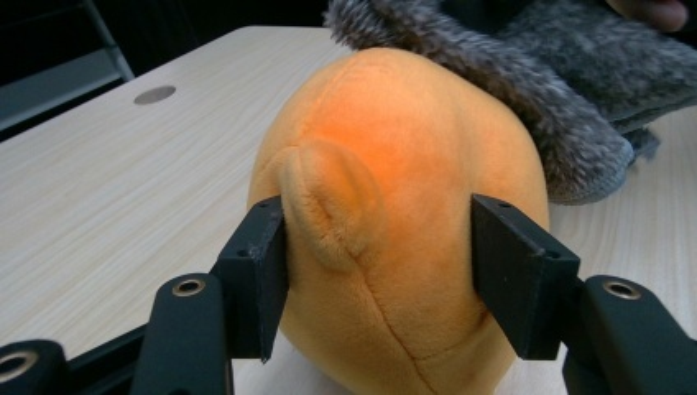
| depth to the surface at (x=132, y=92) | 443 millimetres |
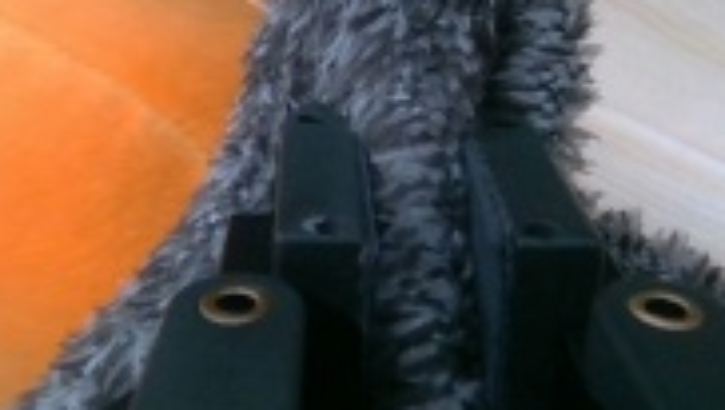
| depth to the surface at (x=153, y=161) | 125 millimetres |
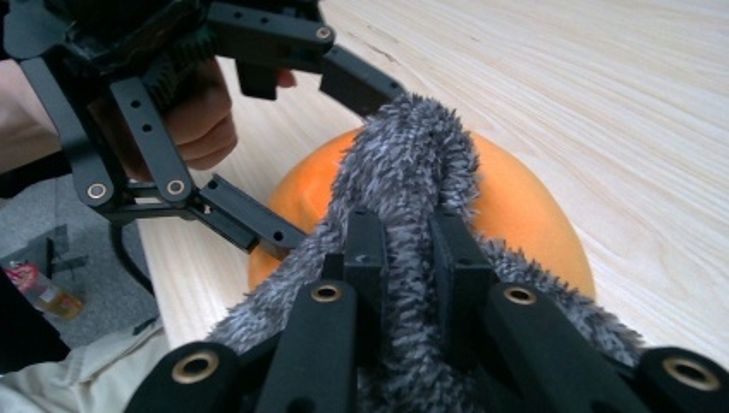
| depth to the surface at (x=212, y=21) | 140 millimetres |
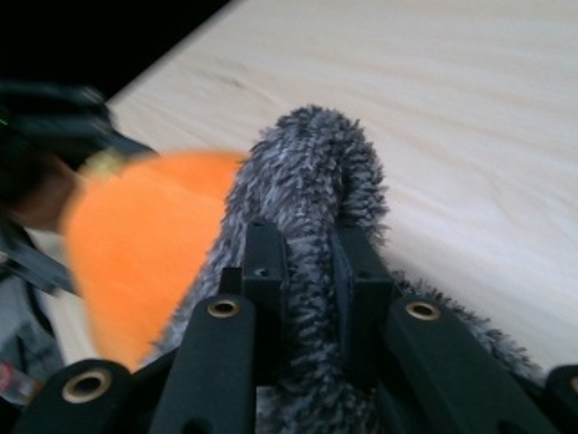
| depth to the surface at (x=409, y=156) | 251 millimetres |
